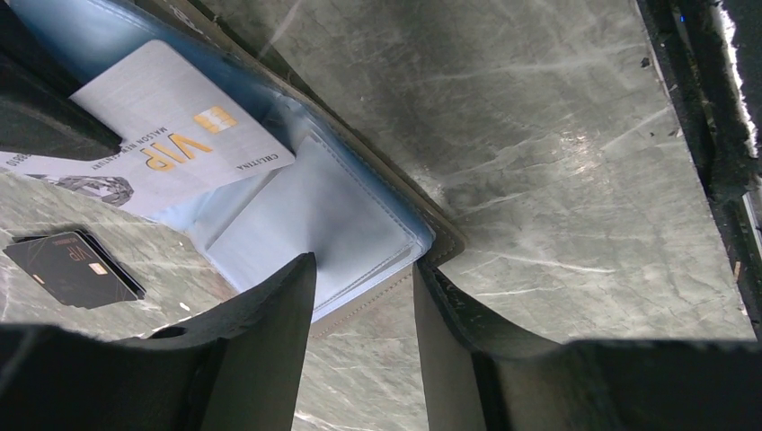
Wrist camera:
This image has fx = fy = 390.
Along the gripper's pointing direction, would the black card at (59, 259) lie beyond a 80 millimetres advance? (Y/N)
N.
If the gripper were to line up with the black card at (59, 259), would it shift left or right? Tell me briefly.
Should be left.
